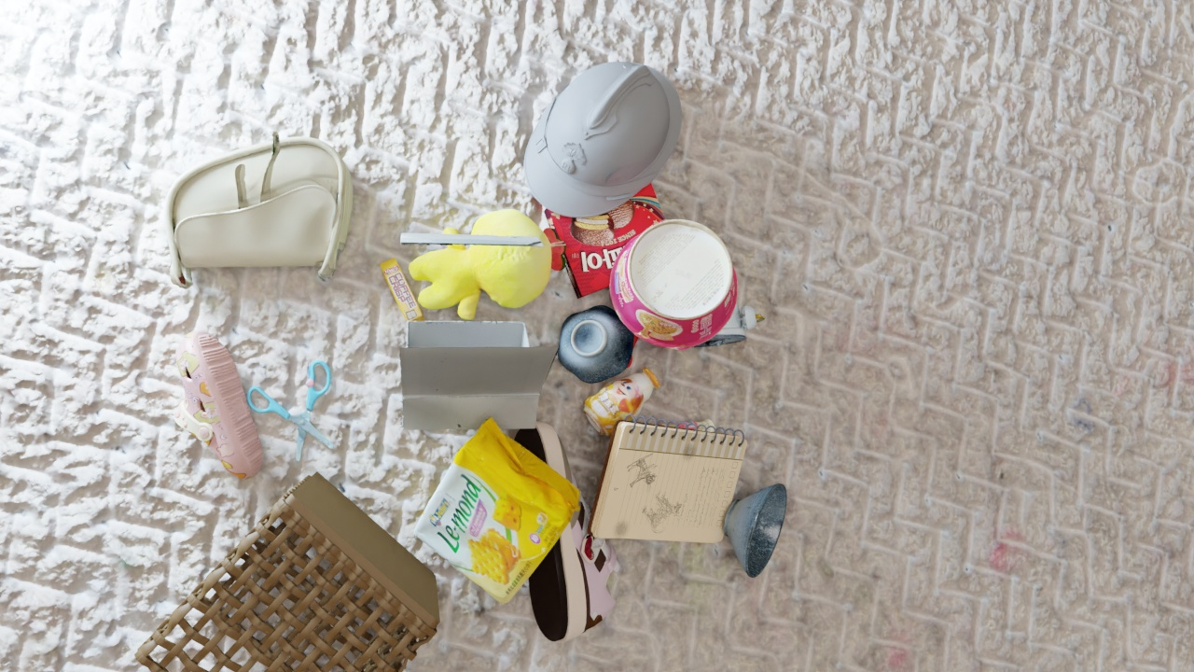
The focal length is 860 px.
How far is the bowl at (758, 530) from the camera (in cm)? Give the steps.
Edges: (781, 484), (749, 576)
Actual span: about 13.8 cm
Apparent span = sqrt((781 - 749)^2 + (576 - 484)^2) = 97 px
Distance = focal length * actual span / apparent span = 860 * 13.8 / 97 = 122.4 cm
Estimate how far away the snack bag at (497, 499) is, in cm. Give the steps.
Edges: (538, 456), (453, 567)
Actual span: about 17.5 cm
Apparent span = sqrt((538 - 453)^2 + (567 - 456)^2) = 140 px
Distance = focal length * actual span / apparent span = 860 * 17.5 / 140 = 107.5 cm
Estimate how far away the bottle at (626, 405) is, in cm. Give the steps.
Edges: (590, 423), (654, 373)
Actual span: about 11.3 cm
Apparent span = sqrt((654 - 590)^2 + (423 - 373)^2) = 81 px
Distance = focal length * actual span / apparent span = 860 * 11.3 / 81 = 120.0 cm
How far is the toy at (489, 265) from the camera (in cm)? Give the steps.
Edges: (409, 265), (551, 265)
Actual span: about 19.1 cm
Apparent span = 551 - 409 = 142 px
Distance = focal length * actual span / apparent span = 860 * 19.1 / 142 = 115.7 cm
